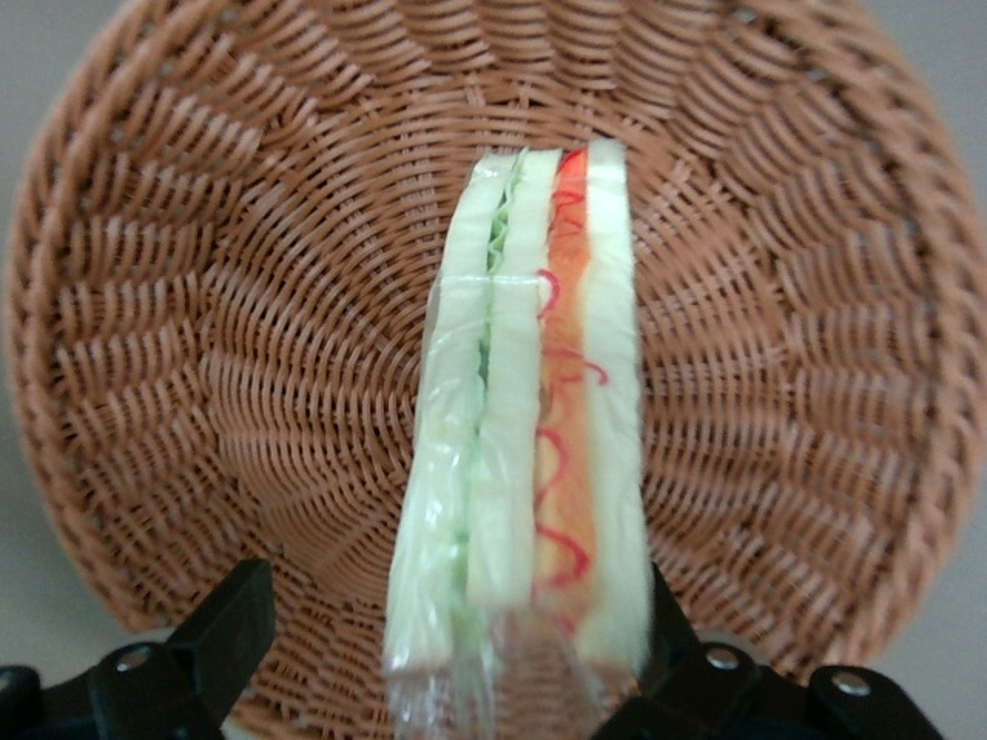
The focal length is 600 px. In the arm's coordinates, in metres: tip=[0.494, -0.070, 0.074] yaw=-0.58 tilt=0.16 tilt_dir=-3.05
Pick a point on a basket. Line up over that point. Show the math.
Basket: at (249, 168)
Spot straight below the gripper: (453, 569)
Offset right in the picture ≈ -0.079 m
Offset up in the picture ≈ 0.110 m
Picture right, in the arm's axes = (cos(yaw), sin(yaw)) = (cos(-0.58), sin(-0.58)) = (0.836, -0.548)
Picture up, in the arm's axes = (-sin(yaw), cos(yaw)) = (0.548, 0.836)
Move = offset right × picture right + offset up × picture up = -0.079 × (0.836, -0.548) + 0.110 × (0.548, 0.836) = (-0.006, 0.135) m
Target = tip + move = (0.494, -0.070) + (-0.006, 0.135) = (0.488, 0.065) m
Length of the move = √((-0.006)² + 0.135²) = 0.135 m
Lined up before the move (within 0.02 m)? 0.135 ≥ 0.02, so no
